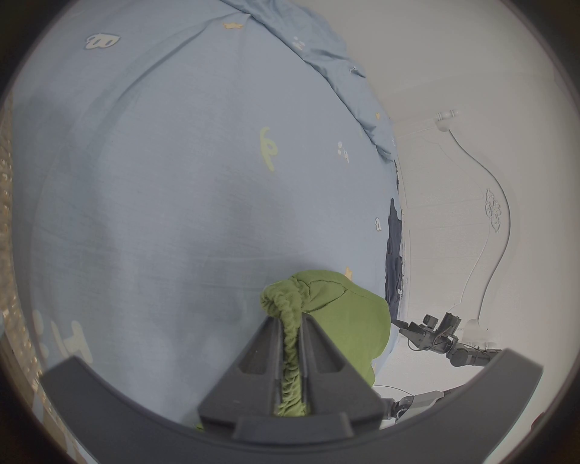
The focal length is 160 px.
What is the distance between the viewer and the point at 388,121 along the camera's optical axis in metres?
0.541

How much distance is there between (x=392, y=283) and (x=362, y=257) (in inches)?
11.69

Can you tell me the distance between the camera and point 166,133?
8.4cm

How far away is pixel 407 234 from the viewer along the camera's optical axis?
771 mm

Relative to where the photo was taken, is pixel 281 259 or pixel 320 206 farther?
pixel 320 206

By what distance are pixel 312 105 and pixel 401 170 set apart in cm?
94.3

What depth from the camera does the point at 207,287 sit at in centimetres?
10.2

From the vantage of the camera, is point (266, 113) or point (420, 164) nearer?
point (266, 113)

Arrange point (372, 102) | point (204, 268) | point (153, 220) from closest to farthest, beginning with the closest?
point (153, 220) → point (204, 268) → point (372, 102)

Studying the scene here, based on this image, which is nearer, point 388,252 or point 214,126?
point 214,126

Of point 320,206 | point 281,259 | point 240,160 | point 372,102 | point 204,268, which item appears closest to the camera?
point 204,268

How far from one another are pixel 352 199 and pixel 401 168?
0.896m

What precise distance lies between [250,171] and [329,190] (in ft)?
0.438

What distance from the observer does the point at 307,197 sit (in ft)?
0.622

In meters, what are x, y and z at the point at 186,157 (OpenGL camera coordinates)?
(-0.076, 0.055, -0.096)

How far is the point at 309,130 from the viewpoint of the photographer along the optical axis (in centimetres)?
21.0

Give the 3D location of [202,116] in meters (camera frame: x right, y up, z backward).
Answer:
(-0.074, 0.098, -0.103)

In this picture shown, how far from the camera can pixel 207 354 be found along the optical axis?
9.2cm

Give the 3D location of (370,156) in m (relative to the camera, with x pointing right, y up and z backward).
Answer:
(0.267, 0.252, -0.454)

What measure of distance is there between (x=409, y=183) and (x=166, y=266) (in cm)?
113.7

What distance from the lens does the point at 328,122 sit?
260mm

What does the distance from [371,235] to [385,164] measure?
50.2 centimetres

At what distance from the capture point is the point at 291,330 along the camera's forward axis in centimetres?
7.3
